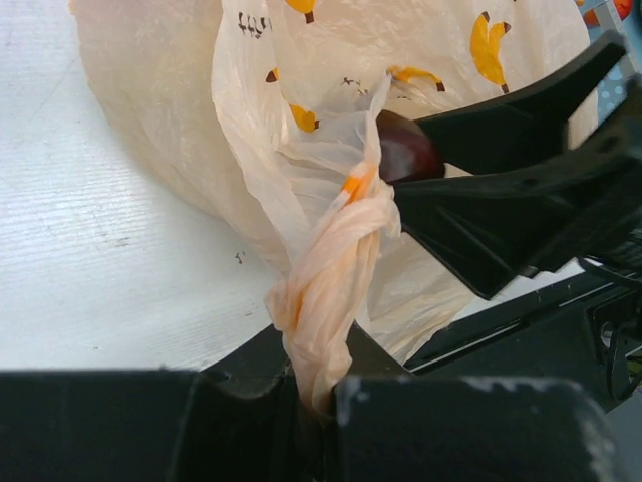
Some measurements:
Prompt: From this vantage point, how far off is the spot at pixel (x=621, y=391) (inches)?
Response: Roughly 20.0 inches

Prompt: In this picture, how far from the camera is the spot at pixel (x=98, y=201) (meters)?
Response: Roughly 0.307 meters

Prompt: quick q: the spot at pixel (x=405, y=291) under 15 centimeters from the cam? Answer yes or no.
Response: No

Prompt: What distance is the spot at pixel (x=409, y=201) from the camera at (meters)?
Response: Roughly 0.208 meters

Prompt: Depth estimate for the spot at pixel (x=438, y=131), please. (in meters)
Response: Roughly 0.259 meters

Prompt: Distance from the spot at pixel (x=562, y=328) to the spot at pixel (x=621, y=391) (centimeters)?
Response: Roughly 12.7 centimeters

